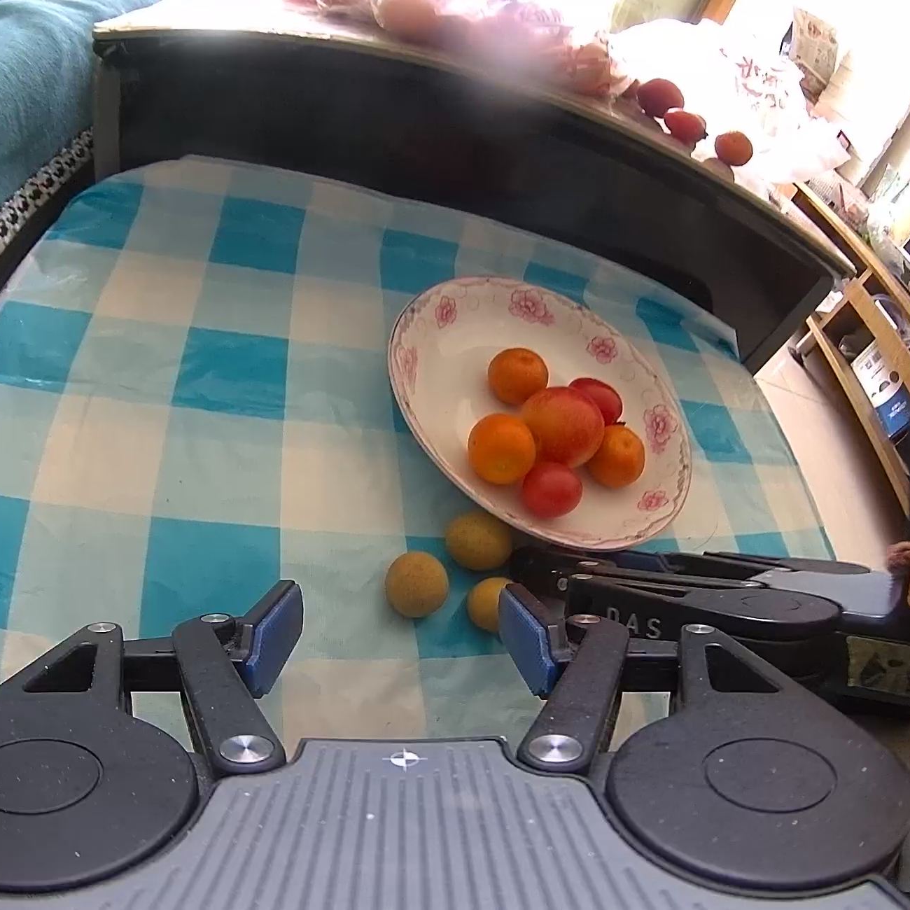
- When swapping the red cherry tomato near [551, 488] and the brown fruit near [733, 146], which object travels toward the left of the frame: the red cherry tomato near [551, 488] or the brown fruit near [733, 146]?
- the brown fruit
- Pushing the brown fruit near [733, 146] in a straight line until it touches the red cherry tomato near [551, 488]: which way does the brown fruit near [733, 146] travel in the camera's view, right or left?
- left
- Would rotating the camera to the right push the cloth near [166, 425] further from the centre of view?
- yes
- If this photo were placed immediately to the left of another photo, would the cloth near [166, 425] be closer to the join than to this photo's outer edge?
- no
